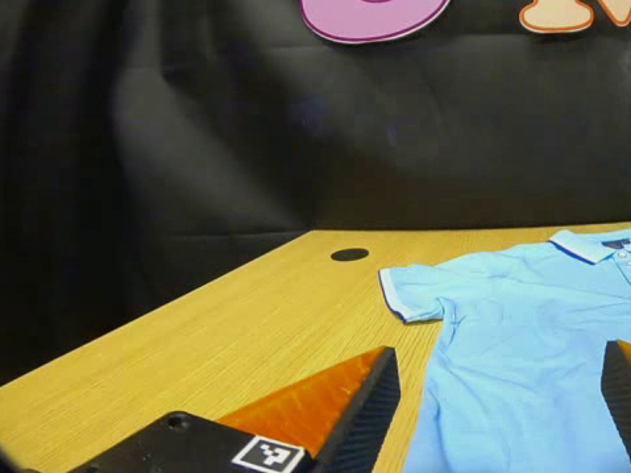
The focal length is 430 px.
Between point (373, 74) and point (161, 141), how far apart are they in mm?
434

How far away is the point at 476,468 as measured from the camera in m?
0.174

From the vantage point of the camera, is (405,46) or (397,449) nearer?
(397,449)

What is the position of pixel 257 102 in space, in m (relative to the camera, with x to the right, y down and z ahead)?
(-0.114, -0.251, 0.702)

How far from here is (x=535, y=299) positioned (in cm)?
33.8

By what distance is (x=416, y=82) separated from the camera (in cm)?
58.2

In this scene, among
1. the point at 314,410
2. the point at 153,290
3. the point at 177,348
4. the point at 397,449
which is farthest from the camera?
the point at 153,290

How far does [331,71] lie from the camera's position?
63.5 centimetres

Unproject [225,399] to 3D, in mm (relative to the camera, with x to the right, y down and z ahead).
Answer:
(-78, 134, 290)

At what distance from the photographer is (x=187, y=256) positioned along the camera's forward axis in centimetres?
81.8

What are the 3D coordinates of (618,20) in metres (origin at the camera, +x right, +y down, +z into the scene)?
(0.408, -0.358, 0.412)

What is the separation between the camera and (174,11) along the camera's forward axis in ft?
2.323

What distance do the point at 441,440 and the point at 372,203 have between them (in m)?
0.524

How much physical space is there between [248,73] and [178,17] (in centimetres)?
22.8

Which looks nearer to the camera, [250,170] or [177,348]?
[177,348]

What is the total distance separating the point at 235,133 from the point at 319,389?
0.676 metres

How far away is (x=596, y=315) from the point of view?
11.06 inches

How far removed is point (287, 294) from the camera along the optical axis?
1.597 ft

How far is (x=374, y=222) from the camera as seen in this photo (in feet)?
2.302

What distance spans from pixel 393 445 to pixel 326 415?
0.449ft

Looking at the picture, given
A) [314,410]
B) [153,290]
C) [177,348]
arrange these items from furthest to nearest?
[153,290] → [177,348] → [314,410]

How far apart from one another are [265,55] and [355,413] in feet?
2.275

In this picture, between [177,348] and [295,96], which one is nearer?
[177,348]
